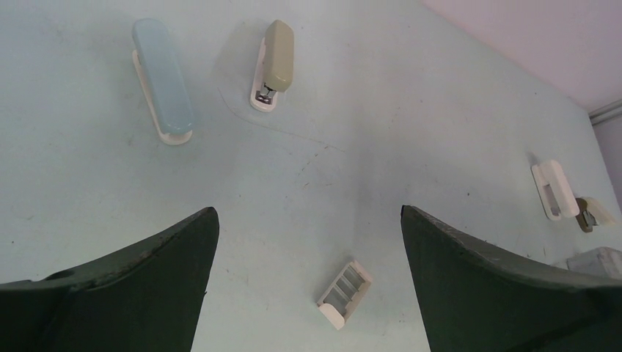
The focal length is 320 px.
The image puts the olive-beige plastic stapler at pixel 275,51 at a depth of 327 mm.
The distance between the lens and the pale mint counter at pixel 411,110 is 478 mm.
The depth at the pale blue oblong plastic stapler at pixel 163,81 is 270 mm.
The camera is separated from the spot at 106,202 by 257 mm.
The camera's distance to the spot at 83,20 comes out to 301 mm.
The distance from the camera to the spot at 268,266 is 300 mm.
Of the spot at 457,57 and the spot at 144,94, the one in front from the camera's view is the spot at 144,94.
